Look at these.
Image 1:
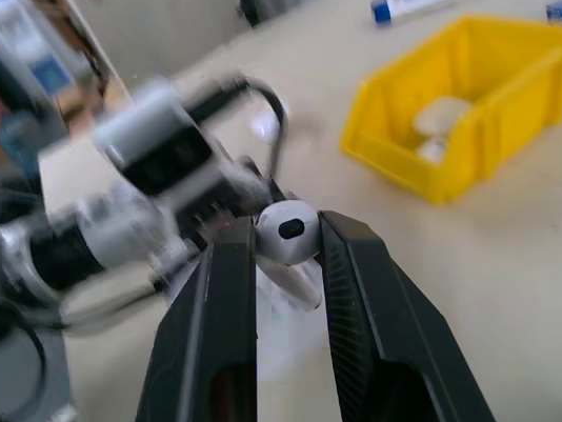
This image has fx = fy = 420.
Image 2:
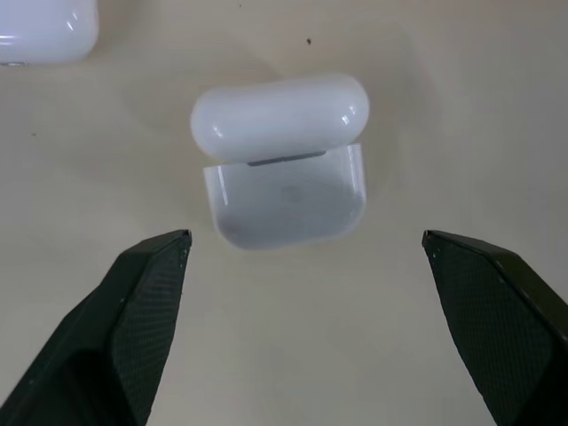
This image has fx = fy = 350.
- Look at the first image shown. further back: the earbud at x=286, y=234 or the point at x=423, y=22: point at x=423, y=22
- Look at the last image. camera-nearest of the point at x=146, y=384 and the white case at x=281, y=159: point at x=146, y=384
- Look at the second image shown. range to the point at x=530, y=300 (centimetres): 6.3
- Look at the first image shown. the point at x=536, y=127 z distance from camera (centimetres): 35.0
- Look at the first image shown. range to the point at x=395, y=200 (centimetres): 36.6
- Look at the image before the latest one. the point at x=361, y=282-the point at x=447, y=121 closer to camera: point at x=361, y=282
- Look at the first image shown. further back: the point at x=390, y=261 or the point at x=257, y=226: point at x=257, y=226
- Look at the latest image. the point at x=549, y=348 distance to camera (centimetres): 5.8
